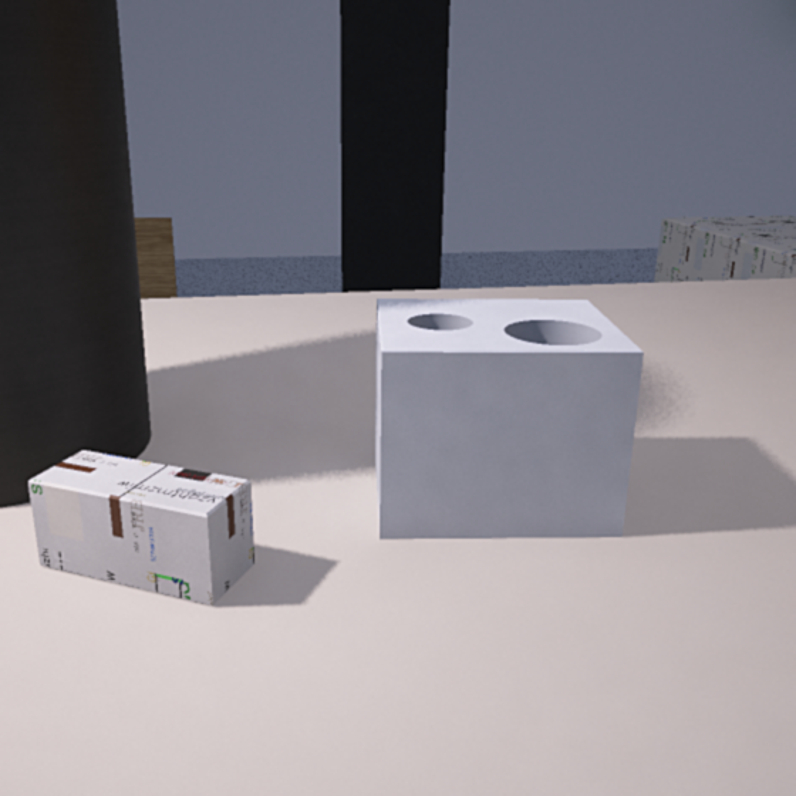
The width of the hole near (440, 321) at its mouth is 2.5cm.
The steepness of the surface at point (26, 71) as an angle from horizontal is 90 degrees.
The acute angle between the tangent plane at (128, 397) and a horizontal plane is 90 degrees.
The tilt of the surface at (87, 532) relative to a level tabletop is 90 degrees.
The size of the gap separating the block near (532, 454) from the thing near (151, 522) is 4.7cm.
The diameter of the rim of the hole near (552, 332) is 3.6cm.
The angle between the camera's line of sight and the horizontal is 20 degrees.
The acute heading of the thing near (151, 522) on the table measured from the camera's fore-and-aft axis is 71 degrees.
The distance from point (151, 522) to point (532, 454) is 13.1cm.
